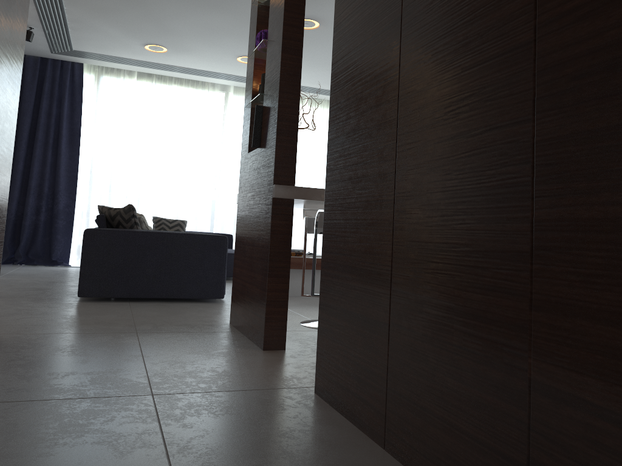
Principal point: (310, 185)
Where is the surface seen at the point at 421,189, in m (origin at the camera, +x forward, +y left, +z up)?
(1.30, -0.27, -0.01)

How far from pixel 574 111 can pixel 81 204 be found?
6811 millimetres

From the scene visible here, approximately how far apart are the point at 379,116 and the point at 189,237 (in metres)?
2.68

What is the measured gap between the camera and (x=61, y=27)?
565cm

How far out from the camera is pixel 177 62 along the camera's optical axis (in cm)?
656

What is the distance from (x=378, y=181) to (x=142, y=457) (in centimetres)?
91

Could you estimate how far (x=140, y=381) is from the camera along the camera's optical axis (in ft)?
6.07

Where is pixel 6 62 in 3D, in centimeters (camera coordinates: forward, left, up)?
(213, 121, 49)

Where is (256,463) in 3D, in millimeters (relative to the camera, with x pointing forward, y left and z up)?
(1243, 127, -645)

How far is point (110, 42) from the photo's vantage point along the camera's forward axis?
597 cm

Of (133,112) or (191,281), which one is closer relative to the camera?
(191,281)

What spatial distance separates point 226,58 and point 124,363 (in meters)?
4.75

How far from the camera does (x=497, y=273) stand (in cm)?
103

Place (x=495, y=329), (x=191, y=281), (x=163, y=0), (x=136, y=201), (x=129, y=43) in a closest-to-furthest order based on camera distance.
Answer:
(x=495, y=329), (x=191, y=281), (x=163, y=0), (x=129, y=43), (x=136, y=201)

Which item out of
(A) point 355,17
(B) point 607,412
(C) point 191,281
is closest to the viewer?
(B) point 607,412

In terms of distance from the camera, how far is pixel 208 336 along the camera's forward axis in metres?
2.70

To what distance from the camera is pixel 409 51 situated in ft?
4.63

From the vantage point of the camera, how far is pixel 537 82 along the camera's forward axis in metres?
0.97

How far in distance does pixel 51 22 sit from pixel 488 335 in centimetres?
567

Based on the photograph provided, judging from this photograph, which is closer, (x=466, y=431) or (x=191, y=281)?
(x=466, y=431)

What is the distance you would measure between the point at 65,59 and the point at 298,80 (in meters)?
5.18

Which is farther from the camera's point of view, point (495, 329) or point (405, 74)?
point (405, 74)

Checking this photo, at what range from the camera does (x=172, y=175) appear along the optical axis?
23.7 ft
